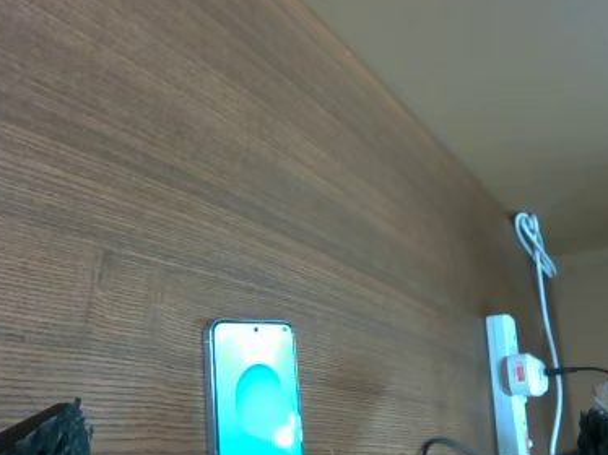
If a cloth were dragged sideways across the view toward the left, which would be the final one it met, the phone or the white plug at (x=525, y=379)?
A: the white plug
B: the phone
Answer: B
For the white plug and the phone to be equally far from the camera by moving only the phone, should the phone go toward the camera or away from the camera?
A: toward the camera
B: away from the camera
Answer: B
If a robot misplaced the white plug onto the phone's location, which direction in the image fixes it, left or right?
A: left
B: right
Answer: B
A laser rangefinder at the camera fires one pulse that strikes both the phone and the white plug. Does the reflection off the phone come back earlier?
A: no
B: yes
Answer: B
